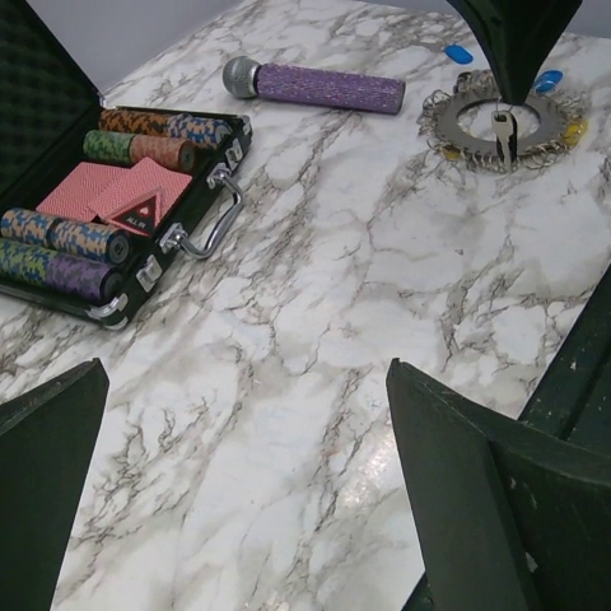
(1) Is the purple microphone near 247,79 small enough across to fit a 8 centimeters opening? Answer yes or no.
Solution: yes
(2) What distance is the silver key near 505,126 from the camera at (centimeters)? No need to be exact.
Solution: approximately 41 centimeters
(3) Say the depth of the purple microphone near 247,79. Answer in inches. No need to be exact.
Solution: approximately 25 inches
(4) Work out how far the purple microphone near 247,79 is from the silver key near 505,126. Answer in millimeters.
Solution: approximately 349 millimeters
